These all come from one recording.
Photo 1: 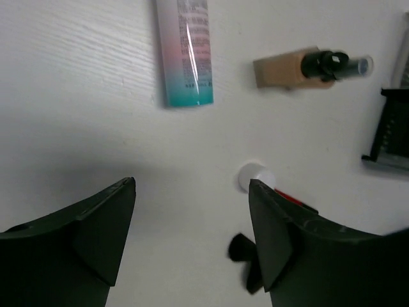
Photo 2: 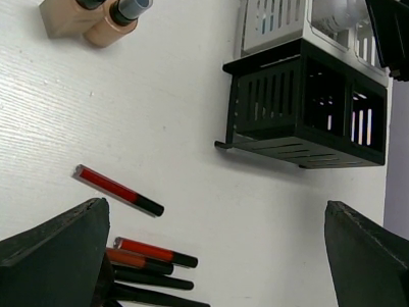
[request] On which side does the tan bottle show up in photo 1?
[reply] Right.
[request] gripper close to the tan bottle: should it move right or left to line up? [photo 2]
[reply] Left.
